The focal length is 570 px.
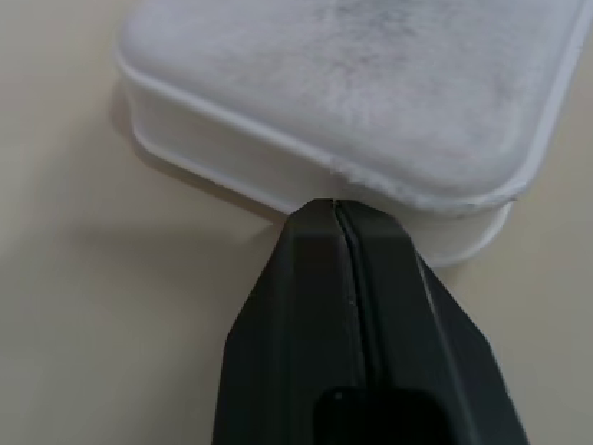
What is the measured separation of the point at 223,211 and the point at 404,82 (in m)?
0.05

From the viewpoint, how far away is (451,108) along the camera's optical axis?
0.303ft

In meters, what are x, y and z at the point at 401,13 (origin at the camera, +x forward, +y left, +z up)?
(0.105, -0.020, 0.040)

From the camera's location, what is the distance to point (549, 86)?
0.10 m

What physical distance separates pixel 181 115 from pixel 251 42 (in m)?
0.02

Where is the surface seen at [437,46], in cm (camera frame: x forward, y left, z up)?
(10.0, -2.5, 3.2)

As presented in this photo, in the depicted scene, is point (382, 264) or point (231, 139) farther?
point (231, 139)

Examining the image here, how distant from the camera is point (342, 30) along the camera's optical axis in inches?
4.01

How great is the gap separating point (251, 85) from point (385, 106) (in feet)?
0.07

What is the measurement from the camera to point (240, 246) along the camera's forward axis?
0.11 metres

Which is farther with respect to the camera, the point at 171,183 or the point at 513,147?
the point at 171,183

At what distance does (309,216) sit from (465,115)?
33 mm

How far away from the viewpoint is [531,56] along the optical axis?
0.329 ft

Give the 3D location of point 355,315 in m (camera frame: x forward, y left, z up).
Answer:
(0.063, -0.006, -0.010)

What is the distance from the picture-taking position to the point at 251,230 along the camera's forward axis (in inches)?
4.52

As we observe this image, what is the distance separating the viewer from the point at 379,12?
0.345 ft

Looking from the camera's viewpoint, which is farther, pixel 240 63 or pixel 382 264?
pixel 240 63

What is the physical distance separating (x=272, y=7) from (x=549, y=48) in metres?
0.05

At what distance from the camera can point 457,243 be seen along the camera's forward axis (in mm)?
102

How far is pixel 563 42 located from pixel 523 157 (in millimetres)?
33

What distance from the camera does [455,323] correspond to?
0.07m
